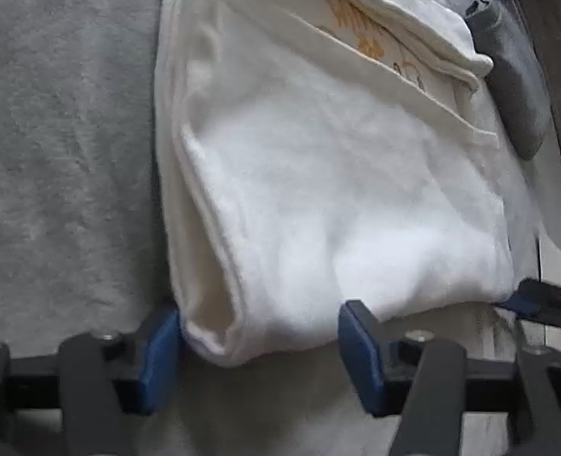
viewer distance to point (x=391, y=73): 11.0 inches
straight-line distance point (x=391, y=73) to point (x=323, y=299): 6.4 inches
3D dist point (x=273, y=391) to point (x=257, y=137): 3.3 inches
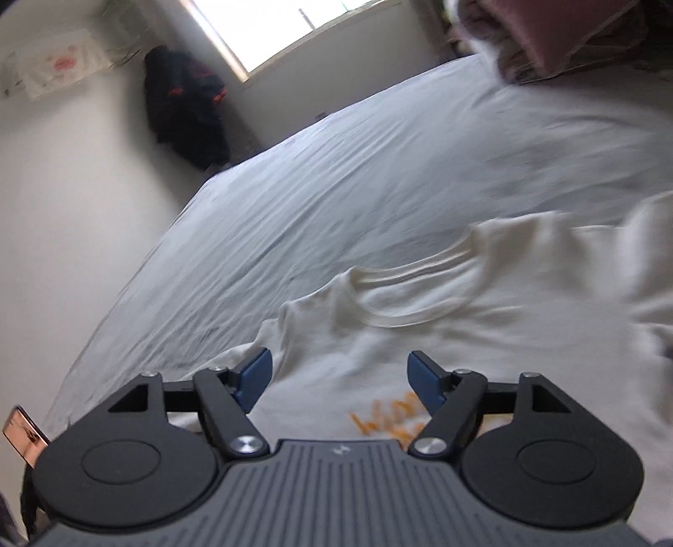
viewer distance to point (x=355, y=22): 60.7 inches
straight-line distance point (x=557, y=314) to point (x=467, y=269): 3.6 inches
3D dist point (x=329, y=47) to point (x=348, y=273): 83.0 inches
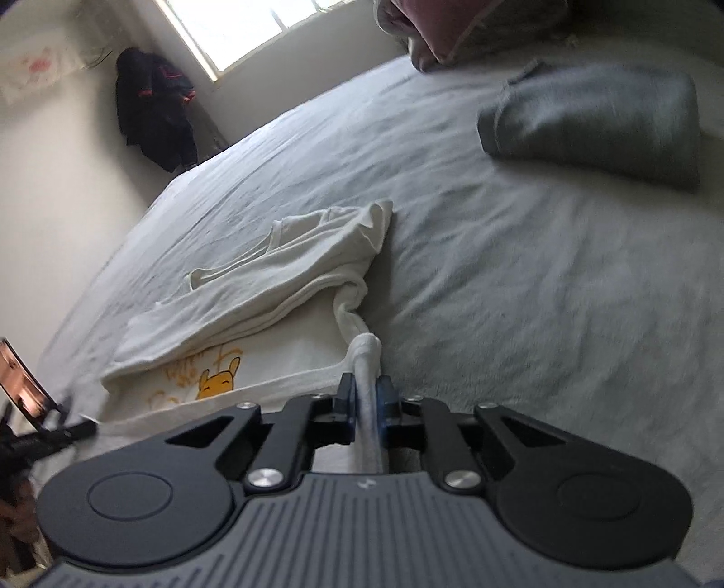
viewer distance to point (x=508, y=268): 7.0 inches
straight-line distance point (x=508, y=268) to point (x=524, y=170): 4.5 inches
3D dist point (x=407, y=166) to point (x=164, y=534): 13.7 inches
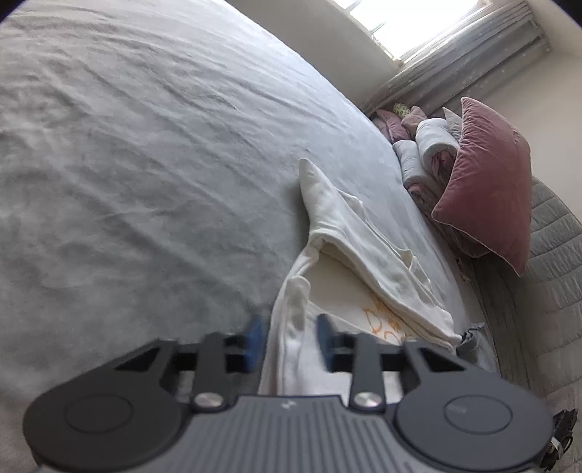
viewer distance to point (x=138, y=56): 8.2 inches
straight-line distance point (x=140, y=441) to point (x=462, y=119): 46.5 inches
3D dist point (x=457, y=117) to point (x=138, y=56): 47.7 inches
